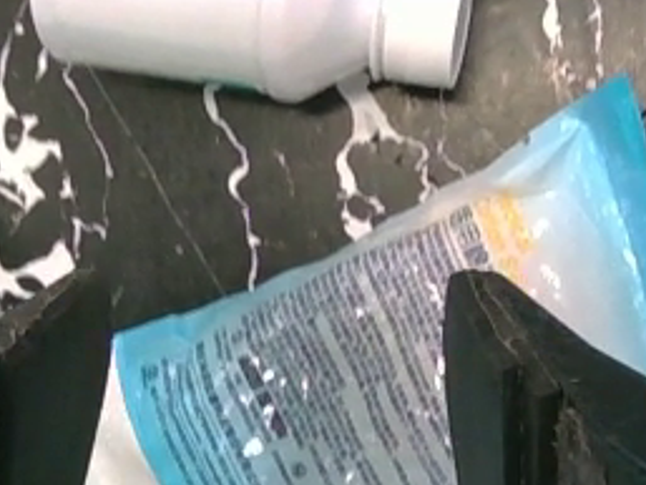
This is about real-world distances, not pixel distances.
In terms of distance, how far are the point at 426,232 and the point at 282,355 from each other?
45 millimetres

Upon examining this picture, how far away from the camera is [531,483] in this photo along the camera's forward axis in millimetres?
96

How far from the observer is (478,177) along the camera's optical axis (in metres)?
0.237

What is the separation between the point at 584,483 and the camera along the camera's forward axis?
0.256 ft

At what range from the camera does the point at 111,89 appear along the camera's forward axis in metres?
0.267

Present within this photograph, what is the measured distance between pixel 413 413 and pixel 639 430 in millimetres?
142

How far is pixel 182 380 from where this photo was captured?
9.80 inches

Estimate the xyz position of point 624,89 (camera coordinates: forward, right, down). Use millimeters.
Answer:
(214, 66, -34)

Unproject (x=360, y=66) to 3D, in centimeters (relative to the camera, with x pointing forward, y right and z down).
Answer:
(22.6, 0.9, -4.1)

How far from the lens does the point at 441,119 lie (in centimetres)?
24.9

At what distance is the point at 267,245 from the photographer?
0.260 metres

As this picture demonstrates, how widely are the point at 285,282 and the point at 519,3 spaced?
0.298ft

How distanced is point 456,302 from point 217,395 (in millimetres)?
118

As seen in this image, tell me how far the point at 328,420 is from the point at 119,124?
98mm

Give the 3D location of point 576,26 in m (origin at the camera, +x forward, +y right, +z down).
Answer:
(0.241, 0.063, -0.053)

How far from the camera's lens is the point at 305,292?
239mm

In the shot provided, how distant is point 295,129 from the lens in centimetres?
25.7
